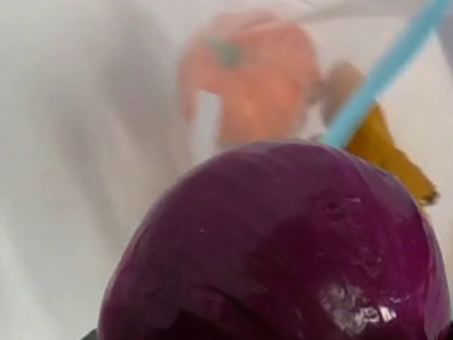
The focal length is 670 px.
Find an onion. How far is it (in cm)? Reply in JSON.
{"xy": [276, 308], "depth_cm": 10.9}
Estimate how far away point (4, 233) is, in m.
0.36
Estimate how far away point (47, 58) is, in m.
0.39
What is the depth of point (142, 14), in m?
0.44
